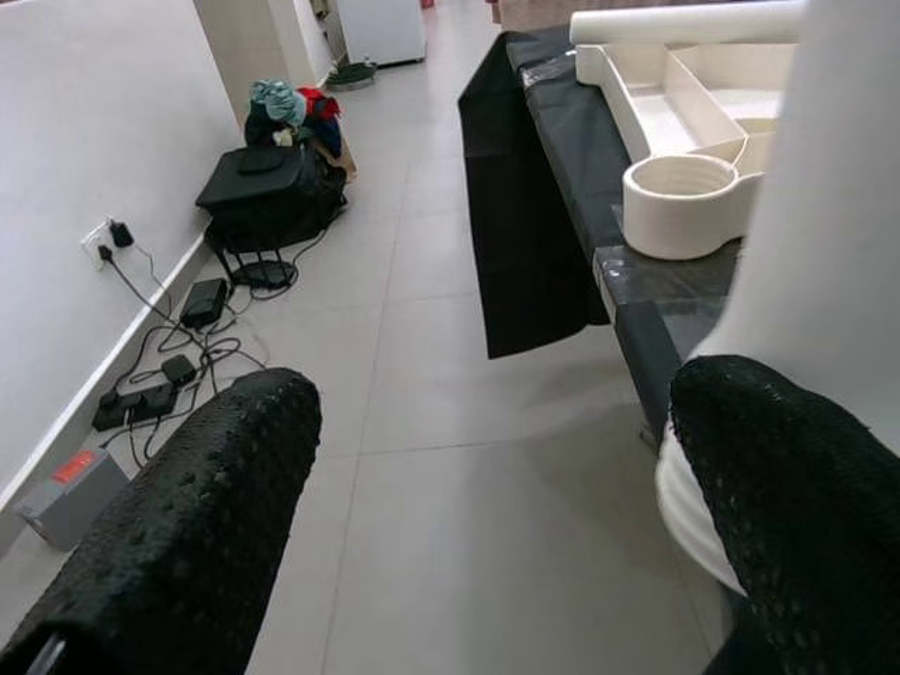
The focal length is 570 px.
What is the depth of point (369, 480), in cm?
106.8
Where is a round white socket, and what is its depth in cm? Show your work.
Pixel: (682, 206)
Edge pixels: (623, 207), (730, 207)
Span in the image = 730 - 623 = 107 px
Real span ≈ 6.3 cm
Distance = focal length * real span / span in the image = 570 * 6.3 / 107 = 33.6 cm
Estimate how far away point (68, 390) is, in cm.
124.8
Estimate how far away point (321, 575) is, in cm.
93.4
